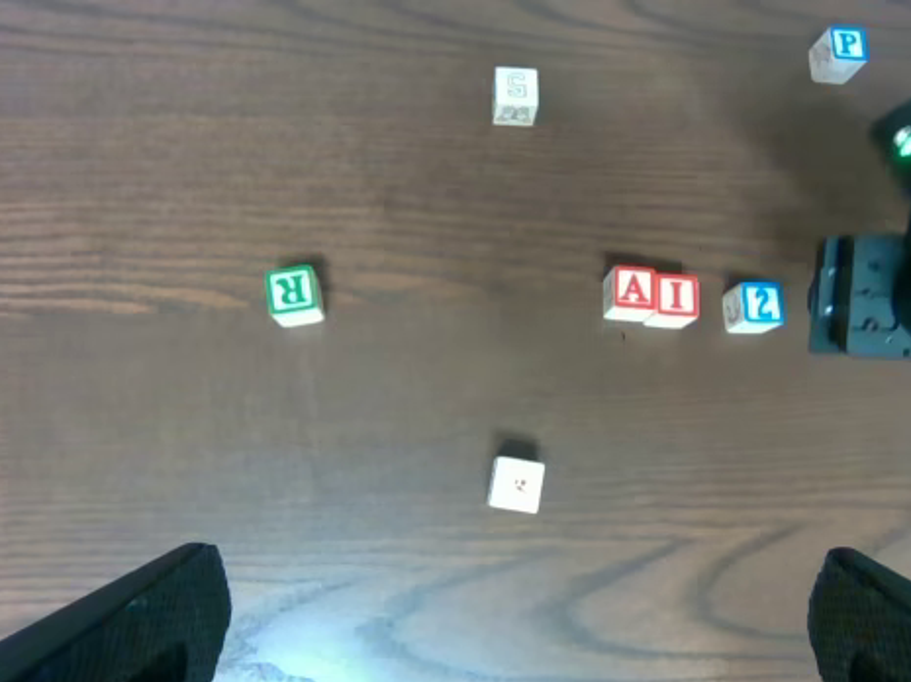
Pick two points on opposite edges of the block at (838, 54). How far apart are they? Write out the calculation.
Actual size ≈ 4.2 cm
Endpoints: (810, 54), (866, 54)
Apparent size = 866 - 810 = 56 px
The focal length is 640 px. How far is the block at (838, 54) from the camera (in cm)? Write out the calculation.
Depth = focal length · actual size / apparent size = 640 · 4.2 / 56 = 48.0 cm
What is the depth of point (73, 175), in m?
0.431
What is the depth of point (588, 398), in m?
0.444
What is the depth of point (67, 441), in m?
0.397
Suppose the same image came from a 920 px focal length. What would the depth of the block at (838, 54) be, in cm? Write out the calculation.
Depth = focal length · actual size / apparent size = 920 · 4.2 / 56 = 69.0 cm
